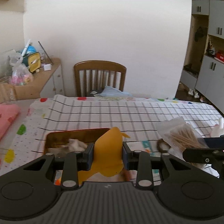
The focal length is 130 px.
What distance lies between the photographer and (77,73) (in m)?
1.071

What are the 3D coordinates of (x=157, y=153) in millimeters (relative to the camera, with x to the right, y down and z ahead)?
(137, 123, 358)

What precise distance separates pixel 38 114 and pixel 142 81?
108.9 cm

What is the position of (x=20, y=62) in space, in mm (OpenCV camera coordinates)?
(-390, -219, 422)

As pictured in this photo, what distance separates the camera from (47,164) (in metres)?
0.073

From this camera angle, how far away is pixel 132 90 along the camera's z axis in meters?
1.340

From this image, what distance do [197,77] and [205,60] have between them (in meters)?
0.457

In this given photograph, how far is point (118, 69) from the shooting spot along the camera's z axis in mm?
1030

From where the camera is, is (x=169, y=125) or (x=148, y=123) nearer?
(x=169, y=125)

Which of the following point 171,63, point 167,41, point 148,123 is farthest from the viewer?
point 171,63

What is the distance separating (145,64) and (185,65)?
7.279 feet

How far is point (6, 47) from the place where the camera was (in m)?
0.593

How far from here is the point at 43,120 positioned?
419 millimetres

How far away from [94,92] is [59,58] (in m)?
0.460

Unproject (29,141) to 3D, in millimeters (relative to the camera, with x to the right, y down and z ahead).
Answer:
(-269, 95, 351)

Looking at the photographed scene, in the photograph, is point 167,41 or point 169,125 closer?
point 169,125

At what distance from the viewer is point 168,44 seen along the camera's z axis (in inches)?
42.42

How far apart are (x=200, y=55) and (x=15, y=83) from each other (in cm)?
327.8

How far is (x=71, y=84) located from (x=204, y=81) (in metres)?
2.468

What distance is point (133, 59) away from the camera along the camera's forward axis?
3.739ft

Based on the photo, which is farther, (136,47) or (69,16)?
(136,47)

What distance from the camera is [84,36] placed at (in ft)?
3.134

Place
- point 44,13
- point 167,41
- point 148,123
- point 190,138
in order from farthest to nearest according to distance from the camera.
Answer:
point 167,41 > point 44,13 > point 148,123 > point 190,138
